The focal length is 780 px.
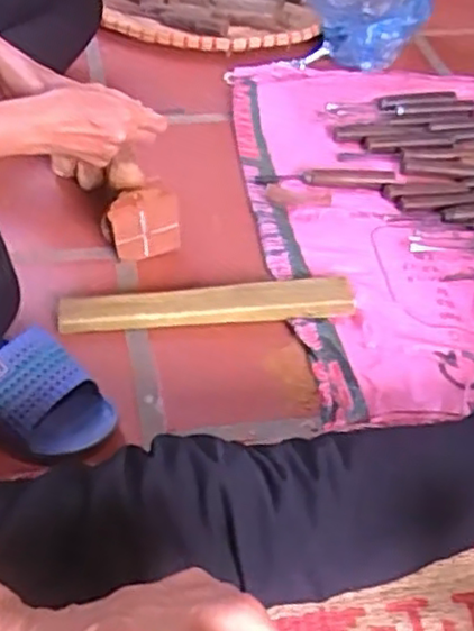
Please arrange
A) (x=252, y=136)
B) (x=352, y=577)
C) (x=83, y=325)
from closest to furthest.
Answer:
(x=352, y=577) → (x=83, y=325) → (x=252, y=136)

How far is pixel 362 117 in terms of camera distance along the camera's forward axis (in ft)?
3.325

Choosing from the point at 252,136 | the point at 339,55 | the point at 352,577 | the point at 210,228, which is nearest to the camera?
the point at 352,577

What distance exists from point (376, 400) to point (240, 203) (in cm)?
30.7

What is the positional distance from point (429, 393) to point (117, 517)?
342 millimetres

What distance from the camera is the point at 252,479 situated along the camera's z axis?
48.7 cm

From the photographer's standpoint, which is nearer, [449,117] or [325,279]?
[325,279]

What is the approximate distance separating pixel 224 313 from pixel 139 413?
0.435 feet

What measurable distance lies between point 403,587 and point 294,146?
56.6 centimetres

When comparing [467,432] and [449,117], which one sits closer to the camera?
[467,432]

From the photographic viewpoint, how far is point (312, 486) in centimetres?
50.9

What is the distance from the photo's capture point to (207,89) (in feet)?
3.530

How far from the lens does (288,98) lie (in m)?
1.034

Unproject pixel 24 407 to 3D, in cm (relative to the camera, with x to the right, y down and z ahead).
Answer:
(-17.0, 7.3, 61.3)

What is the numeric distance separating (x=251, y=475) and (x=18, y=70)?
0.513 m

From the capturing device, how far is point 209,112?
1020 millimetres

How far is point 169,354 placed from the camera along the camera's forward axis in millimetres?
719

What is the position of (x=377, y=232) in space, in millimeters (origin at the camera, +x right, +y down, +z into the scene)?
(153, -90, 857)

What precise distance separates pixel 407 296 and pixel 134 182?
29.7 centimetres

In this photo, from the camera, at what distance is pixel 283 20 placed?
3.867 ft

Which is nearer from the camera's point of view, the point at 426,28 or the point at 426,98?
the point at 426,98

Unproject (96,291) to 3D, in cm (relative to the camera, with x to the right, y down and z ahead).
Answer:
(-13.9, -2.4, 75.7)

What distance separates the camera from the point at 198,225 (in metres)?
0.840
